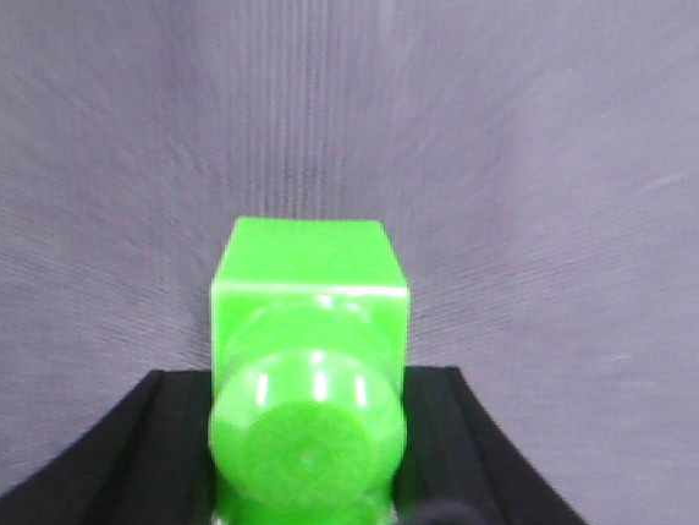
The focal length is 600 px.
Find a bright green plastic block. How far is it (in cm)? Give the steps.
Position in the image: (309, 295)
Endpoints: (214, 387), (401, 389)
Apparent span = √((401 - 214)² + (389 - 387)²) = 187 px
True span ≈ 2.8 cm
Distance = focal length × true span / apparent span = 600 × 2.8 / 187 = 9.0 cm
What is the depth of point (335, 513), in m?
0.088
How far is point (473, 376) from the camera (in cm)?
16.4
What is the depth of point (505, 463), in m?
0.080
